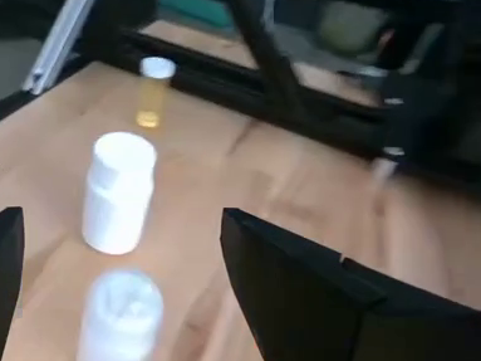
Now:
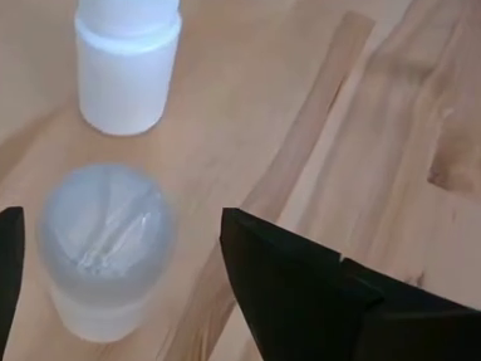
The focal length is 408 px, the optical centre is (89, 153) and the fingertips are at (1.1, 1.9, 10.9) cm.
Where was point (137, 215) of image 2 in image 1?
[142, 294]
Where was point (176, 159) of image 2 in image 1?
[150, 271]
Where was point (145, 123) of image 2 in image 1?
[128, 248]
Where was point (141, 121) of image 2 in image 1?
[125, 246]
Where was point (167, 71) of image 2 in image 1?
[144, 213]
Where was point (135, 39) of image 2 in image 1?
[126, 194]
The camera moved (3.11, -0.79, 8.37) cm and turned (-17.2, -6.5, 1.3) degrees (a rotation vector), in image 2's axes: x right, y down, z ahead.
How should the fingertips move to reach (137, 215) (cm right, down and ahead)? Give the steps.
Same point in image 1: (142, 294)
Lens distortion: small
Corrected for the turn = (142, 294) rotated by (17.2, 6.5, -1.3) degrees = (188, 166)
Parallax in x = 188 - 137 = 51 px
Pixels from centre = 188 - 89 = 99 px
Depth = (focal length · move right - pixels from centre · move ahead) / parallax = (408 · 3.11 - 99 · 8.37) / 51 = (1268.88 - 828.63) / 51 = 440.25 / 51 = 8.6 cm
Right of the camera = (x - centre x) · depth / focal length = (137 - 89) · 8.6 / 408 = 1.0 cm
Down from the camera = (y - centre y) · depth / focal length = (215 - 153) · 8.6 / 408 = 1.3 cm
From the fingertips = (right, down, depth) - fingertips = (1.0, 1.3, 8.6) - (1.1, 1.9, 10.9) = (-0.1, -0.6, -2.3) cm
Would closing now pinch that exact spot? maybe
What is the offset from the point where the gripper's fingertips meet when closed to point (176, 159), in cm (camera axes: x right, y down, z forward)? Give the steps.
Same point in image 1: (150, 271)
Lens distortion: small
Corrected for the turn = (150, 271) rotated by (17.2, 6.5, -1.3) degrees = (197, 145)
Parallax in x = 197 - 176 = 21 px
Pixels from centre = 197 - 89 = 108 px
Depth = (focal length · move right - pixels from centre · move ahead) / parallax = (408 · 3.11 - 108 · 8.37) / 21 = (1268.88 - 903.96) / 21 = 364.92 / 21 = 17.4 cm
Right of the camera = (x - centre x) · depth / focal length = (176 - 89) · 17.4 / 408 = 3.7 cm
Down from the camera = (y - centre y) · depth / focal length = (159 - 153) · 17.4 / 408 = 0.3 cm
From the fingertips = (right, down, depth) - fingertips = (3.7, 0.3, 17.4) - (1.1, 1.9, 10.9) = (2.6, -1.6, 6.5) cm
Would closing now pinch that exact spot? no
